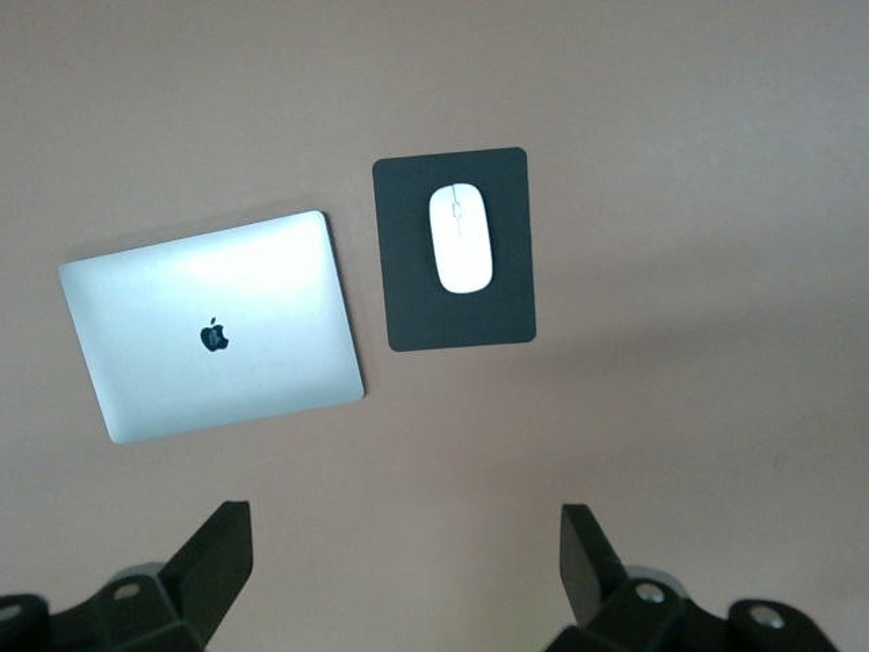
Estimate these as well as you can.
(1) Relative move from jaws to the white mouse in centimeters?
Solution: 3.3 centimetres right, 12.4 centimetres up and 39.6 centimetres forward.
